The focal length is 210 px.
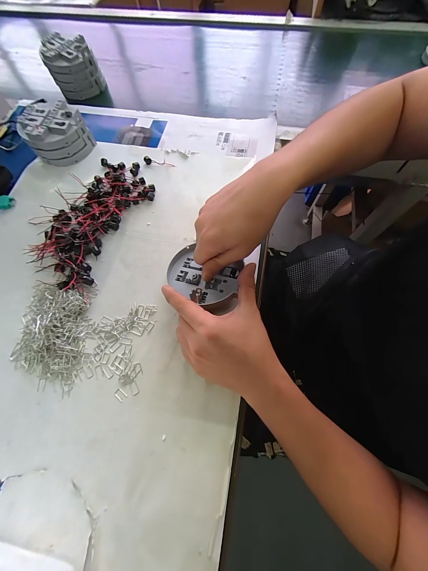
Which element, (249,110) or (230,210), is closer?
(230,210)

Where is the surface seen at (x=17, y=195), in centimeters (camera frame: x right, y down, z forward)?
(-34.3, -15.7, 37.1)

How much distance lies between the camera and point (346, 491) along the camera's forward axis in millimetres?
219

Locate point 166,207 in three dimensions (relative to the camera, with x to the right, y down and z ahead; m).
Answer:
(-0.081, -0.132, 0.361)

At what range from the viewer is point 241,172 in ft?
1.249

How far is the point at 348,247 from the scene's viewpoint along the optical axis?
1.320ft

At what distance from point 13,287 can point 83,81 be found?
47.4 cm

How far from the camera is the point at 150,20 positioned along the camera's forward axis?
60.7 centimetres

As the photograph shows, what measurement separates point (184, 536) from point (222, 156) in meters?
0.524

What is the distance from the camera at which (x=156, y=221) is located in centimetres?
35.3

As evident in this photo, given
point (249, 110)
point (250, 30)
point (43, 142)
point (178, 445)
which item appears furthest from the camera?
point (250, 30)

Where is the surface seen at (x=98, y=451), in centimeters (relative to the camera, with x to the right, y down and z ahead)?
(-13.1, 18.8, 24.2)

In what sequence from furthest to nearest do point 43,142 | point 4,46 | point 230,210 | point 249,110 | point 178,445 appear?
point 4,46 > point 249,110 > point 43,142 > point 178,445 > point 230,210

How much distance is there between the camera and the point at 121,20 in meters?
0.622

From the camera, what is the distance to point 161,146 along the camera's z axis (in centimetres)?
40.8

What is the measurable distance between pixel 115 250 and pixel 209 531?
357 millimetres

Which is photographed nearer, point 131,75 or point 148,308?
point 148,308

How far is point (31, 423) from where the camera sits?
25.2 centimetres

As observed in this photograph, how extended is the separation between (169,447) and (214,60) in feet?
2.606

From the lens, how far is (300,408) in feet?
0.727

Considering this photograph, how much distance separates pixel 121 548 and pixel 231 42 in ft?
3.171

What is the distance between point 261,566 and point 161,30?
177.1cm

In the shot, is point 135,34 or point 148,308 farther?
point 135,34
